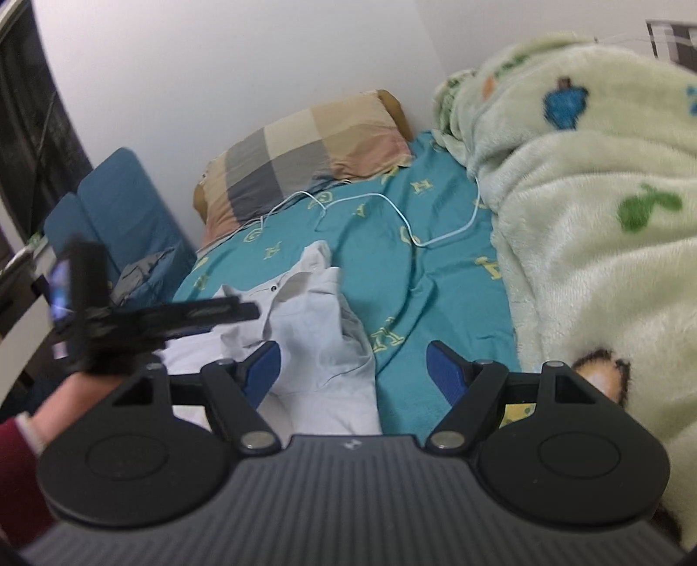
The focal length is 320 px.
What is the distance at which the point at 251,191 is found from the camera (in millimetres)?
955

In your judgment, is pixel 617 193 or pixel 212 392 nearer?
pixel 212 392

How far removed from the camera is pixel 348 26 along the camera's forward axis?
3.232ft

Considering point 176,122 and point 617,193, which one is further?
point 176,122

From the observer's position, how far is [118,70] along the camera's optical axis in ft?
2.950

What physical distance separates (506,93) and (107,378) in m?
0.462

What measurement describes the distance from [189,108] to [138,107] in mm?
253

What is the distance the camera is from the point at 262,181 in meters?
0.954

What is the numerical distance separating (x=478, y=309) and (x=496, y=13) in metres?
0.829

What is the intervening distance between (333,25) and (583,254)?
126.9 cm

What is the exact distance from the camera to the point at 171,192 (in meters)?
1.216

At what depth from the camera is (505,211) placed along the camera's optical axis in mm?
239

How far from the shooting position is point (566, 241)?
16.2cm

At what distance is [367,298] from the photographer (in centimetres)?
42.4

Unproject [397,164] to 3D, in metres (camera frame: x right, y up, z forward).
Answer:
(0.116, 0.288, 0.830)

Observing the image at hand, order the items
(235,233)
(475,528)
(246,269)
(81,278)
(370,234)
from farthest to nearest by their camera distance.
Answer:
(235,233)
(246,269)
(370,234)
(81,278)
(475,528)

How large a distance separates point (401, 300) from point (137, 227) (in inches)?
51.42

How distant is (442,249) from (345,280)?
14.9 cm

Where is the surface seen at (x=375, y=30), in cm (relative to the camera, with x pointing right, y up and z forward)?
(8.1, 94.1, 100.2)

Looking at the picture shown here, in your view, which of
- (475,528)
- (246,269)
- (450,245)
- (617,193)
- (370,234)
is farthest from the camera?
(246,269)

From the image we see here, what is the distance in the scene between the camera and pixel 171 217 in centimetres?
126.5

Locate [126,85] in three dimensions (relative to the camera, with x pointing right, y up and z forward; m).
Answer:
(-0.970, 0.793, 0.946)

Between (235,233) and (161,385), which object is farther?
(235,233)
